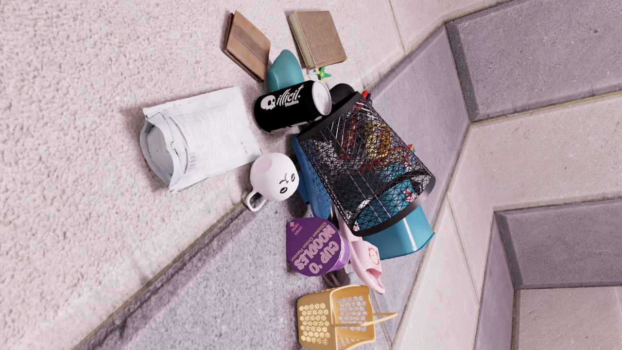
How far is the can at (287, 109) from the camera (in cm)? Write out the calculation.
Endpoints: (255, 118), (330, 94)
Physical span ≈ 16.1 cm
Span in pixels = √((330 - 255)² + (118 - 94)²) = 79 px
Focal length ≈ 450 px
Depth = focal length × physical span / span in pixels = 450 × 16.1 / 79 = 91.7 cm
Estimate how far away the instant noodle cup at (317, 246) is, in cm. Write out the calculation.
Endpoints: (286, 247), (349, 247)
Physical span ≈ 13.7 cm
Span in pixels = 349 - 286 = 63 px
Depth = focal length × physical span / span in pixels = 450 × 13.7 / 63 = 97.9 cm
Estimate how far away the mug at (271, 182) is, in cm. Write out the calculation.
Endpoints: (259, 156), (259, 209)
Physical span ≈ 10.1 cm
Span in pixels = 209 - 156 = 53 px
Depth = focal length × physical span / span in pixels = 450 × 10.1 / 53 = 85.8 cm
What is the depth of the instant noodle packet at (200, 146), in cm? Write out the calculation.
Endpoints: (143, 157), (249, 121)
Physical span ≈ 19.1 cm
Span in pixels = √((249 - 143)² + (157 - 121)²) = 112 px
Depth = focal length × physical span / span in pixels = 450 × 19.1 / 112 = 76.7 cm
